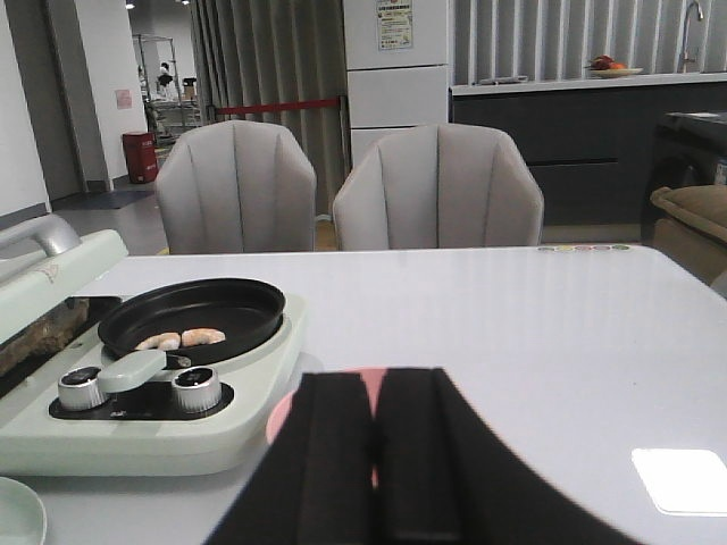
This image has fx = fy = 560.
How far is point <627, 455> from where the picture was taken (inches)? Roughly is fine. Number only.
16
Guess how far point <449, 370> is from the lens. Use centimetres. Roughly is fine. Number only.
54
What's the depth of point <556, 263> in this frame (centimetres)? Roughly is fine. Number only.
81
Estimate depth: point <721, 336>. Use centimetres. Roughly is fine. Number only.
58
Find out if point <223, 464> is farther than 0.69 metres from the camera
No.
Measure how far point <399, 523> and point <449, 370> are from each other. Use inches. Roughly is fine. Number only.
19
